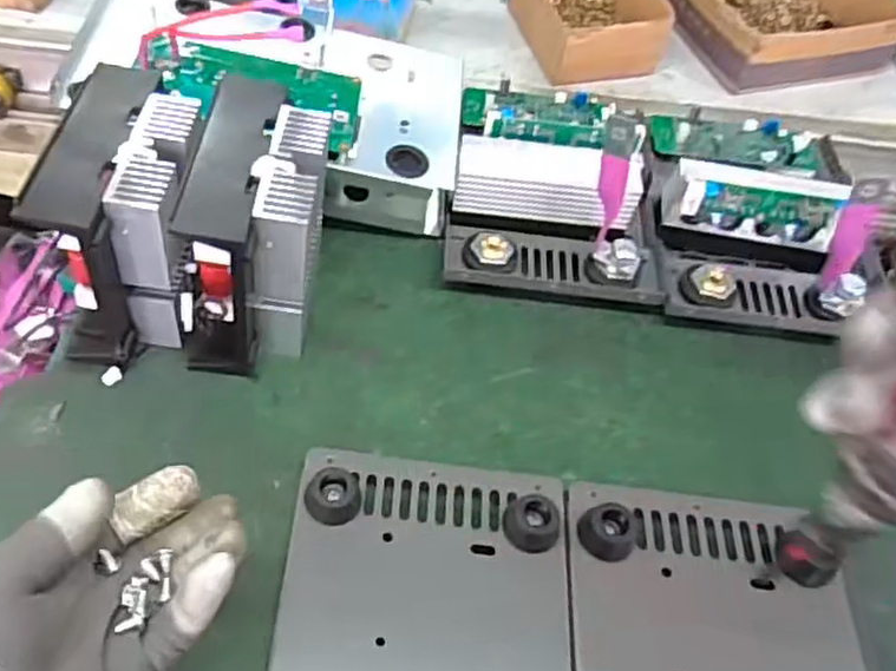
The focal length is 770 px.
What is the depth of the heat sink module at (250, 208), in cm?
47.4
